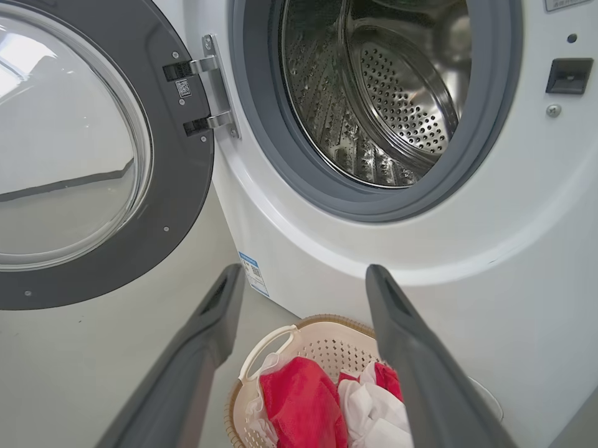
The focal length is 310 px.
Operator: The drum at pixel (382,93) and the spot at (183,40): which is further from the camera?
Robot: drum at pixel (382,93)
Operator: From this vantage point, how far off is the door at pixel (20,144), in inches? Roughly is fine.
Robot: 14
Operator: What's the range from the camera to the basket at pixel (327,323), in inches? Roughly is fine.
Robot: 19
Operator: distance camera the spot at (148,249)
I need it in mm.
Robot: 503
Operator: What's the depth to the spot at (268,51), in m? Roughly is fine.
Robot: 0.44
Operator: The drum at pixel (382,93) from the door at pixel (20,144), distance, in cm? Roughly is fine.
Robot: 63
